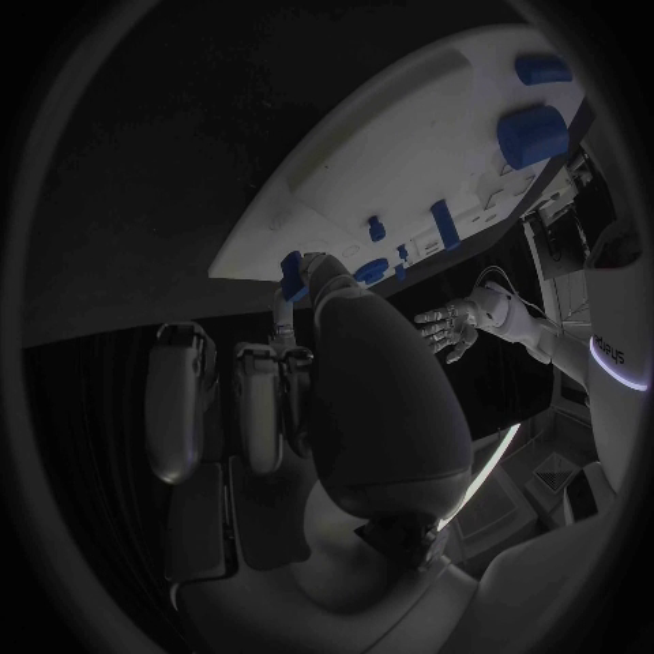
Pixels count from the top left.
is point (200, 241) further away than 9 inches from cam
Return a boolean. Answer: False
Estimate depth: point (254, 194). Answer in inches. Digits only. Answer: 4.1
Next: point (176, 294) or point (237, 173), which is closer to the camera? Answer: point (237, 173)
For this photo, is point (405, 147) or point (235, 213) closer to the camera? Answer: point (405, 147)
